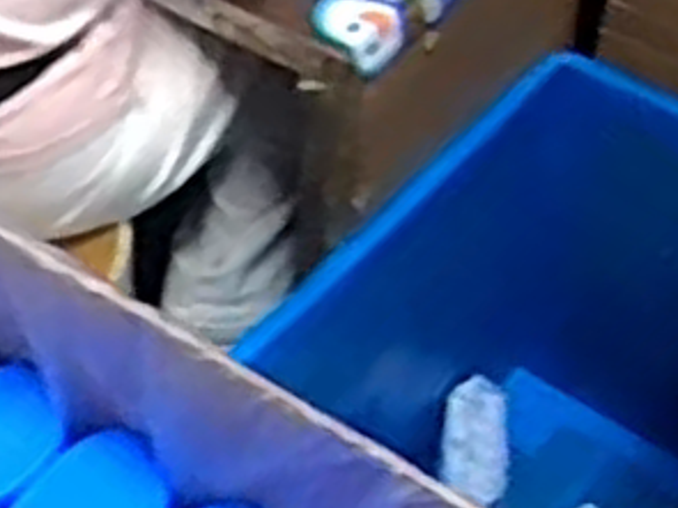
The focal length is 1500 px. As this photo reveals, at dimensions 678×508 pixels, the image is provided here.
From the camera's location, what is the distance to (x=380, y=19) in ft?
3.997

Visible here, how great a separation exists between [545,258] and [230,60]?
19.08 inches

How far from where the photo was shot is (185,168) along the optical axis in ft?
4.293

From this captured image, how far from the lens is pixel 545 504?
5.906 ft

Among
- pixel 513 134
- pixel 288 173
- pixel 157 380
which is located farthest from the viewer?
pixel 513 134

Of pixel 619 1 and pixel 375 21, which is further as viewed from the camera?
pixel 619 1

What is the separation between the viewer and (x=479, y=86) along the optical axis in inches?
60.95

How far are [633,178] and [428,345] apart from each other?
1.232 feet

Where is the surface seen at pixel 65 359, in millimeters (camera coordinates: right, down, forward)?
(-134, 52, 735)

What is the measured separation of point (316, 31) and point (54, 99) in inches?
8.54

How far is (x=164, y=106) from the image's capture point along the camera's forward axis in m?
1.263

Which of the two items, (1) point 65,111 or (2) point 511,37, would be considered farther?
(2) point 511,37

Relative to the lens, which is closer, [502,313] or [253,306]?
[253,306]

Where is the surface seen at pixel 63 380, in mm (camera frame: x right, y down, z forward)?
(-138, 63, 746)

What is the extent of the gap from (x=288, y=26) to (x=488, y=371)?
713mm

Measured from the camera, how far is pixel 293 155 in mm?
1414

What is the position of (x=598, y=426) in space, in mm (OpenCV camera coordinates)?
(309, 205, 1790)

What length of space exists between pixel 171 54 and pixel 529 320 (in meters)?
0.636

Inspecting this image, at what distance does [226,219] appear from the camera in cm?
146.6

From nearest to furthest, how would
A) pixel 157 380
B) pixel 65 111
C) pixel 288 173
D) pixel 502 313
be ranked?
pixel 157 380 < pixel 65 111 < pixel 288 173 < pixel 502 313

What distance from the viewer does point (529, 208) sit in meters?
1.635

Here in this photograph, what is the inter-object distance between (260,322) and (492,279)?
1.061 feet

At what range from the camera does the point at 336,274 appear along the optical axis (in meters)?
1.511
